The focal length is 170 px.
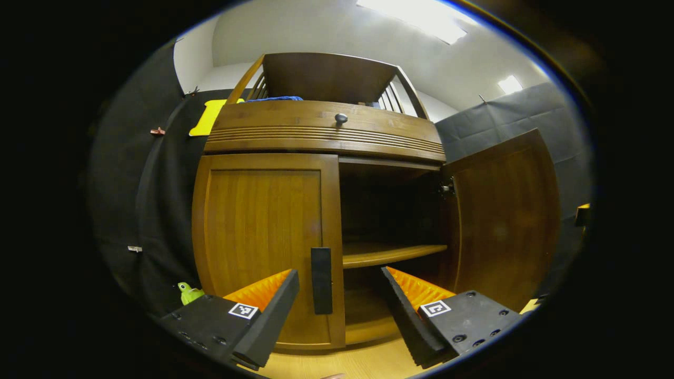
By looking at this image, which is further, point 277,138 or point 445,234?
point 445,234

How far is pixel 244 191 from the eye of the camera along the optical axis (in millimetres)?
263

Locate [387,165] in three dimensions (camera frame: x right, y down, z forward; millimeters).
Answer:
(108, -61, 333)

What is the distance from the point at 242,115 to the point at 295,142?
6.03 inches

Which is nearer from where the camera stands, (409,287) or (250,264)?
(409,287)

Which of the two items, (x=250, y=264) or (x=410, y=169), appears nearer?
(x=250, y=264)

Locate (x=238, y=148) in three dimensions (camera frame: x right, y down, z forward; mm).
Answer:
(-183, -91, 271)

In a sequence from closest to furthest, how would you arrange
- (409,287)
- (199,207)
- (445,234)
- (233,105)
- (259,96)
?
(409,287) → (199,207) → (233,105) → (445,234) → (259,96)

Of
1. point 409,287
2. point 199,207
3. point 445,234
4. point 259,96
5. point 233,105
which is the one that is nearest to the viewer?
point 409,287

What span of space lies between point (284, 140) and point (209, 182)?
170mm

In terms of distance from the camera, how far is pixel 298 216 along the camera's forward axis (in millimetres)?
274

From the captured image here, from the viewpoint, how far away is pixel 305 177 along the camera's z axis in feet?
0.943

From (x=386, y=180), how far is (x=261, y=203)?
331 mm

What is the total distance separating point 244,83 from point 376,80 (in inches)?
24.16

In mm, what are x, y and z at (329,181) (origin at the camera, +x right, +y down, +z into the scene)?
(-11, -19, 295)

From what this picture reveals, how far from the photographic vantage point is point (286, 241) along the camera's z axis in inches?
10.29

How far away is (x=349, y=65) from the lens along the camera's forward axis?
1.853 ft

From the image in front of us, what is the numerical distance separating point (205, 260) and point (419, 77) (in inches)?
116.35

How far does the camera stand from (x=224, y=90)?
29.57 inches

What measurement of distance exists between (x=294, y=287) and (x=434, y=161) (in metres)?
0.405

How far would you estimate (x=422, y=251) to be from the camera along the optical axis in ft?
1.015

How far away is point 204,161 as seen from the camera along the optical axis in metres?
0.252

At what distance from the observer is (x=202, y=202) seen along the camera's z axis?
23.7 cm
